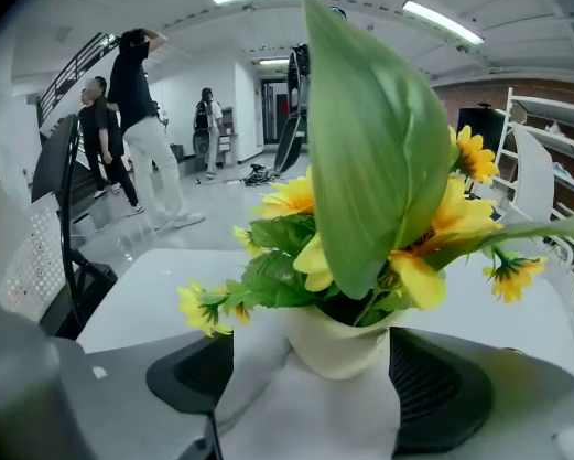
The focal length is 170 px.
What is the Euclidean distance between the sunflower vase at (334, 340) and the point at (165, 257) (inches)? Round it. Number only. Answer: 12
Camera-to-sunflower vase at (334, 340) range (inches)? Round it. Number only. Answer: 4
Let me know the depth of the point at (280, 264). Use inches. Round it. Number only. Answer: 4
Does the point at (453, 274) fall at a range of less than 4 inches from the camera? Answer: No
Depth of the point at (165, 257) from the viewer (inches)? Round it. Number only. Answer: 11
